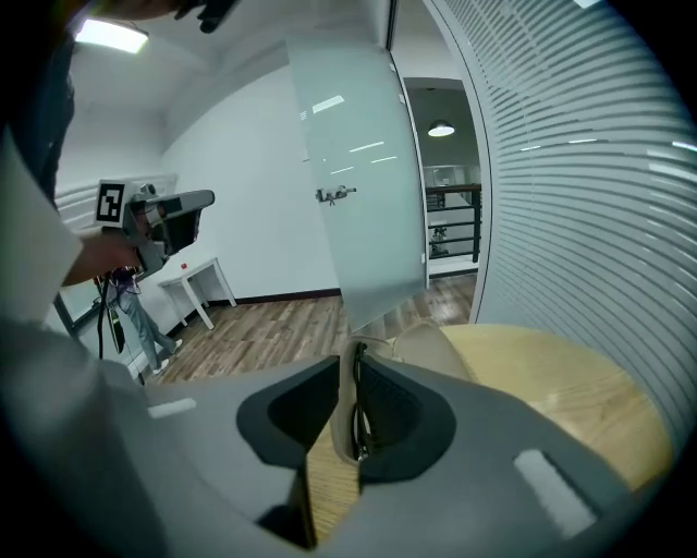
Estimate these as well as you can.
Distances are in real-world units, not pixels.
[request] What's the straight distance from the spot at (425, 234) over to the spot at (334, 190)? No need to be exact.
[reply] About 1.0 metres.
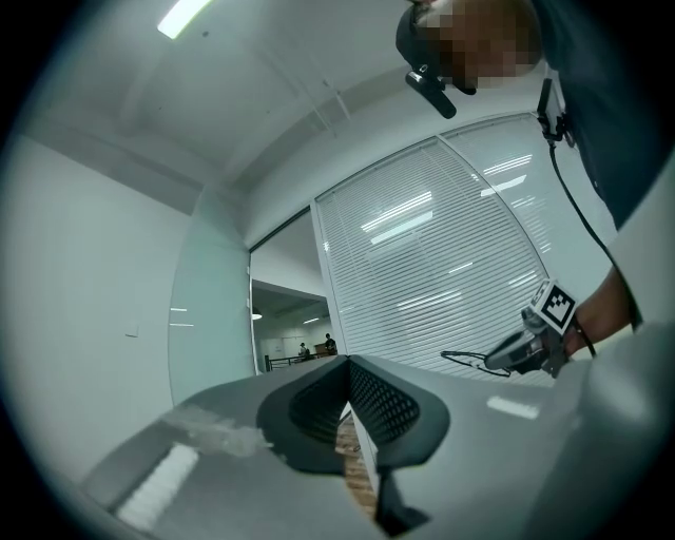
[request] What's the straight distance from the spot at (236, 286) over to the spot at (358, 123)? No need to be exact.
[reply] About 1.9 metres.
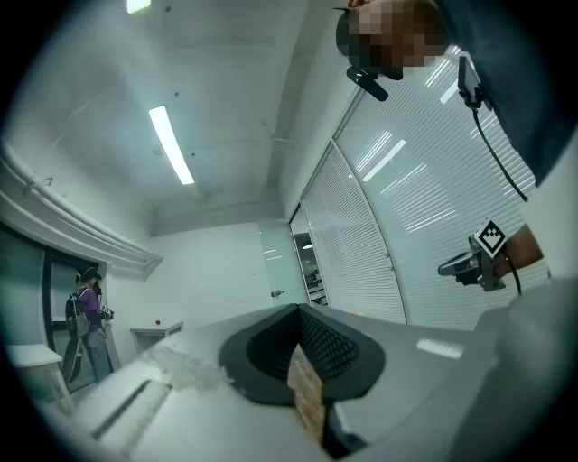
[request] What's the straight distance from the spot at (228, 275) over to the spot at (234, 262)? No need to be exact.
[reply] About 0.3 metres.
